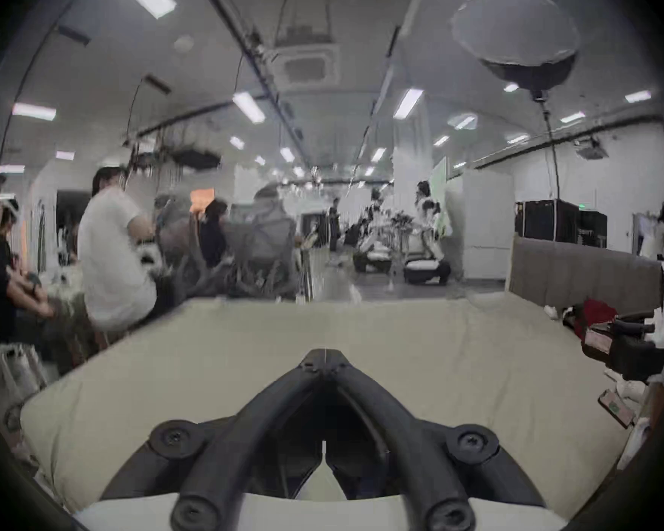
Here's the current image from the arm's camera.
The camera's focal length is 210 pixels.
Determine whether the spot at column 466, row 272 is positioned farther from the camera than the spot at column 487, row 331. (Y/N) -> Y.
Farther one, the spot at column 236, row 153 or the spot at column 453, row 195? -> spot at column 236, row 153
Estimate the distance between the camera and the spot at column 494, row 204. Report lengths in meters. Number only. -> 2.65
